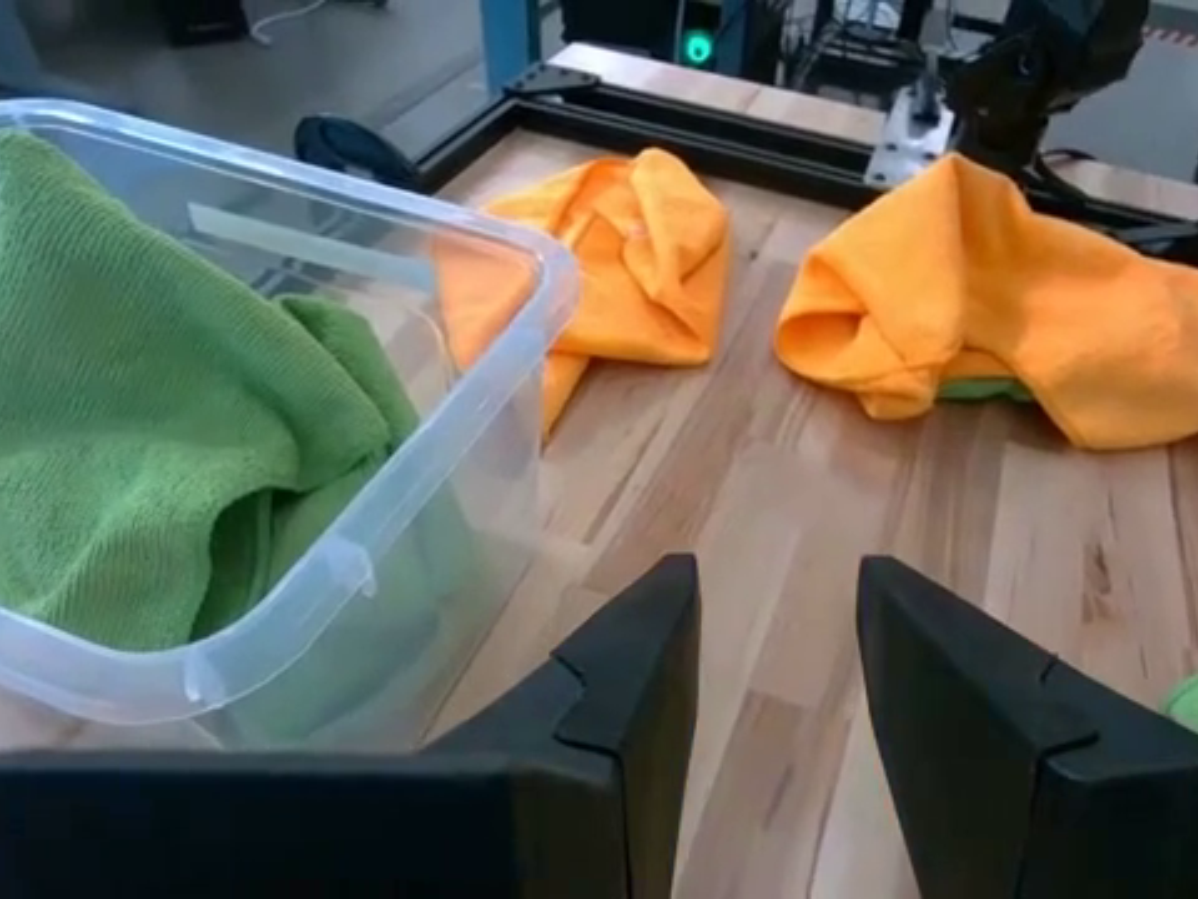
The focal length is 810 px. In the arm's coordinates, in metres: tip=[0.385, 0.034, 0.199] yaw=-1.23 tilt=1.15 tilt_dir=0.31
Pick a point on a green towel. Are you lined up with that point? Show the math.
Green towel: at (136, 428)
Where the gripper would land if it went straight down: below the image
Gap right in the image: about -0.198 m
Gap up in the image: about 0.134 m
Image right, in the arm's axes = (cos(yaw), sin(yaw)) = (cos(-1.23), sin(-1.23)) = (0.334, -0.942)
Image up, in the arm's axes = (-sin(yaw), cos(yaw)) = (0.942, 0.334)
Move = gap right * image right + gap up * image up = -0.198 * (0.334, -0.942) + 0.134 * (0.942, 0.334) = (0.060, 0.231) m
Goal = tip + move = (0.385, 0.034) + (0.060, 0.231) = (0.445, 0.265) m
Distance to move = sqrt(0.060^2 + 0.231^2) = 0.239 m
Lined up (within 0.02 m)? 0.239 >= 0.02, so no
